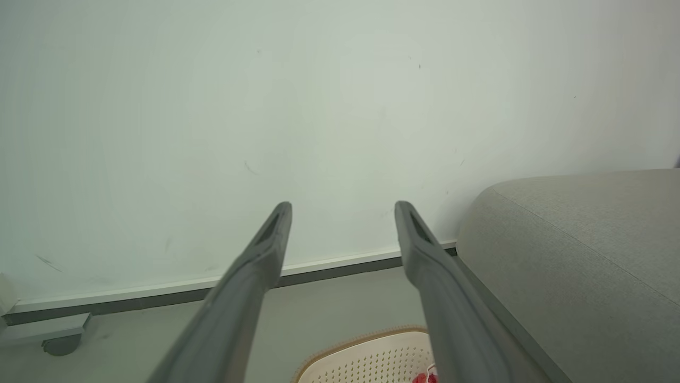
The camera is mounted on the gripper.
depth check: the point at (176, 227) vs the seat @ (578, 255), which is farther The point at (176, 227) is farther.
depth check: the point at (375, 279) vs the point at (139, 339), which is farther The point at (375, 279) is farther.
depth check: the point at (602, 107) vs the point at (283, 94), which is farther The point at (602, 107) is farther.
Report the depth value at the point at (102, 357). The depth is 523 mm.
